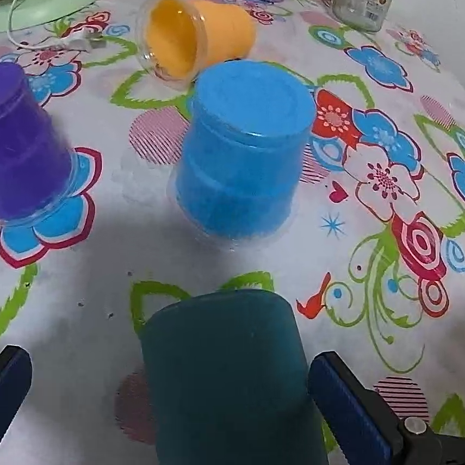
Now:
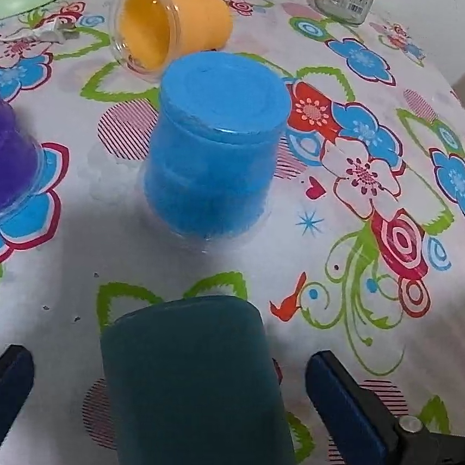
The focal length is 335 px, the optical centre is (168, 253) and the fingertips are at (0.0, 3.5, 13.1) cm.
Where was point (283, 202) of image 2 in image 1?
[308, 205]
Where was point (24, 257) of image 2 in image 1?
[58, 256]
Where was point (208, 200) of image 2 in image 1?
[238, 202]
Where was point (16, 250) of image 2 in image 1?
[50, 249]
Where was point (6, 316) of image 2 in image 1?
[39, 313]
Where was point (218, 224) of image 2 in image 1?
[247, 226]
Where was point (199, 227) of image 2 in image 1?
[229, 228]
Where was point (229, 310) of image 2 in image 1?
[261, 302]
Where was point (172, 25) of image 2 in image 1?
[199, 34]
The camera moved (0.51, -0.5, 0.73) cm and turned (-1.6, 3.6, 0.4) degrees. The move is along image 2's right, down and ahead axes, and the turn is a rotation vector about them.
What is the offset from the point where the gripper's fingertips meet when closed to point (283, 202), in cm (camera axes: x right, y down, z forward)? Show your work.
Same point in image 1: (308, 205)
Lens distortion: too large to triangulate
Depth by eye ~ 19.1 cm
Right of the camera ~ 6.9 cm
Down from the camera ~ -3.1 cm
From the fingertips = (right, down, depth) - fingertips = (6.9, -3.1, 19.1) - (0.0, 3.5, 13.1) = (6.9, -6.6, 6.0) cm
Would the fingertips close on that exact spot? no
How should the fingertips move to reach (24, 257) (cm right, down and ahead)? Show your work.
Same point in image 1: (58, 256)
Lens distortion: too large to triangulate
Depth by eye ~ 17.1 cm
Right of the camera ~ -7.8 cm
Down from the camera ~ 0.2 cm
From the fingertips = (right, down, depth) - fingertips = (-7.8, 0.2, 17.1) - (0.0, 3.5, 13.1) = (-7.8, -3.3, 4.0) cm
Would the fingertips close on that exact spot? no
